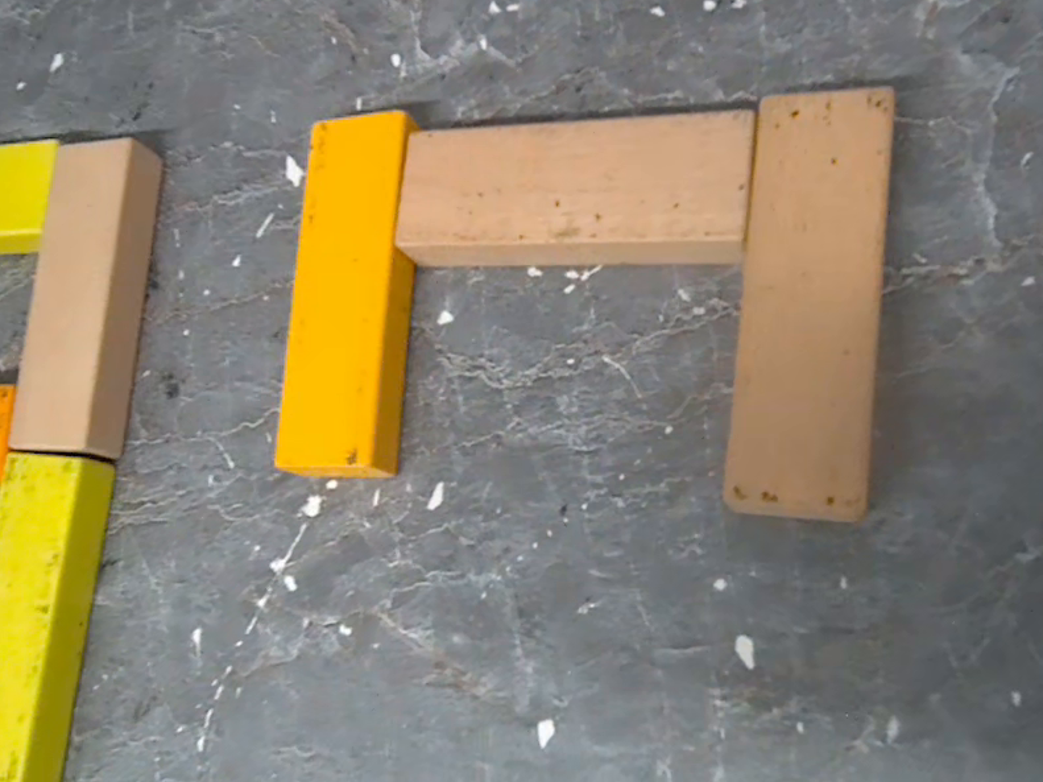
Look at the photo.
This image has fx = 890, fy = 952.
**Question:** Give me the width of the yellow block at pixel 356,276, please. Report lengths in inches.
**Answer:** 1.2 in

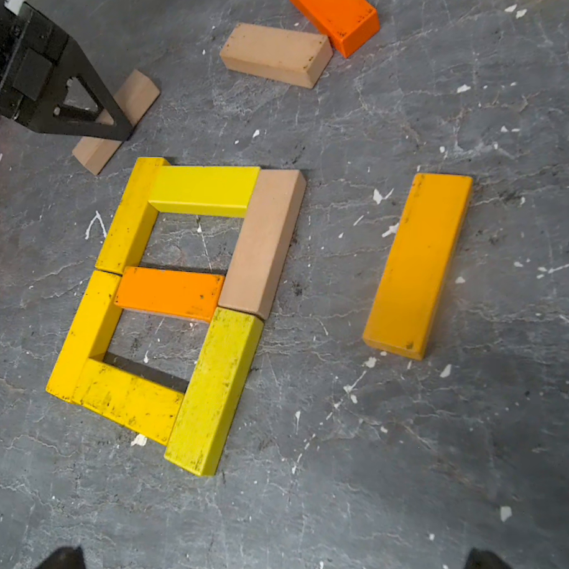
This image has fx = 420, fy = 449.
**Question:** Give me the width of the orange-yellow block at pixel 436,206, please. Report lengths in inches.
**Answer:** 1.2 in

